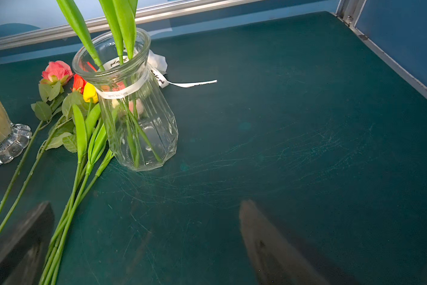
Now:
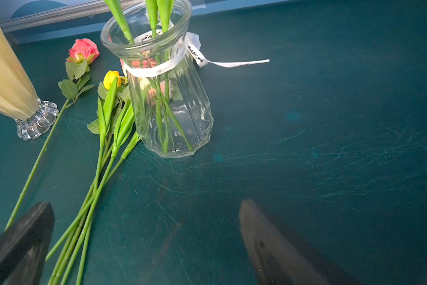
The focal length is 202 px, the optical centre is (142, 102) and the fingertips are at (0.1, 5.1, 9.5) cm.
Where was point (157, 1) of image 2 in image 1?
[122, 33]
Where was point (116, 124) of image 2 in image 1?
[91, 143]
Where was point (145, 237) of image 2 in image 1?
[119, 248]
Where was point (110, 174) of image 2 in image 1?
[85, 192]
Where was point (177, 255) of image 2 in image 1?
[149, 261]
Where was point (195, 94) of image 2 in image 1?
[162, 111]
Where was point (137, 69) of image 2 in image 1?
[107, 92]
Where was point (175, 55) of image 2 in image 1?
[139, 79]
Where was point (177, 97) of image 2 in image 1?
[145, 114]
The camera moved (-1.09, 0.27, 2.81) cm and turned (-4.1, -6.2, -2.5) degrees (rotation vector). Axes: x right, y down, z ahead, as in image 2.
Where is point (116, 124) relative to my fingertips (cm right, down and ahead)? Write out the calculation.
Same point in image 1: (91, 143)
Lens distortion: small
Without the rotation = (91, 143) rotated by (4.1, 6.2, 2.5) degrees = (113, 126)
Parallax in x = 113 - 116 = -3 px, too small to triangulate
Depth: about 33.3 cm
Right of the camera: about -4.1 cm
Down from the camera: about 3.5 cm
From the fingertips = (right, down, depth) - fingertips = (-4.1, 3.5, 33.3) - (0.1, 5.1, 9.5) = (-4.2, -1.6, 23.8) cm
Between the fingers? no
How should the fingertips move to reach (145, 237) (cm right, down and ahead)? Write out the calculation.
Same point in image 1: (119, 248)
Lens distortion: small, but non-square pixels can throw off triangulation
Depth: about 24.1 cm
Right of the camera: about 0.4 cm
Down from the camera: about 15.1 cm
From the fingertips = (right, down, depth) - fingertips = (0.4, 15.1, 24.1) - (0.1, 5.1, 9.5) = (0.3, 10.0, 14.6) cm
Between the fingers? no
